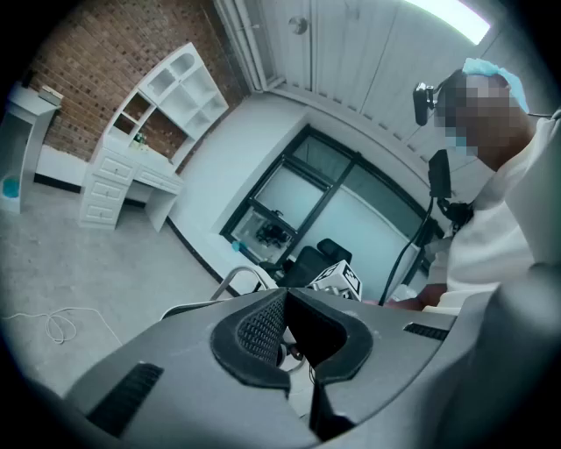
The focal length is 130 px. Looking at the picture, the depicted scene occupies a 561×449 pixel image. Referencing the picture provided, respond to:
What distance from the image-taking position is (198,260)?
1.521 metres

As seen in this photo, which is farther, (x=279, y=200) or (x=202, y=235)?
(x=279, y=200)

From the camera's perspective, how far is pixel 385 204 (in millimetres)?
1814

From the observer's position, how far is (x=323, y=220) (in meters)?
1.841

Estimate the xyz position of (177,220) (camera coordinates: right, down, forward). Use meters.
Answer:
(-1.501, -0.055, 1.620)

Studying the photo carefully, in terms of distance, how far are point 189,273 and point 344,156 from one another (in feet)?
9.022

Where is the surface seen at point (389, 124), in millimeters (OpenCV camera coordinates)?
(1464, -1363, 1231)

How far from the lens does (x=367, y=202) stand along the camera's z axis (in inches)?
72.63

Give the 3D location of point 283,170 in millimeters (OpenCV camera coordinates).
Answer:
(29, -817, 1918)

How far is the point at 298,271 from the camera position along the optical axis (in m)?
1.206

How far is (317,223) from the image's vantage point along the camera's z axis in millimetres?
1840

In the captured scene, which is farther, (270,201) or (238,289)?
(270,201)

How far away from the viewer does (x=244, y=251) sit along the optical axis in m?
1.763

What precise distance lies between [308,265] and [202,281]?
1.205 m

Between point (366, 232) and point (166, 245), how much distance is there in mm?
2714

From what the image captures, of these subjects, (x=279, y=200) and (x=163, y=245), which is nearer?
(x=163, y=245)

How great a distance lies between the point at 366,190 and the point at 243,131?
2.097 m

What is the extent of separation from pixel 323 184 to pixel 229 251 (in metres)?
1.604

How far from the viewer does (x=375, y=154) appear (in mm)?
1689

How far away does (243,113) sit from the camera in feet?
5.581

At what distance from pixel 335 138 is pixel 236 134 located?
1.591 metres
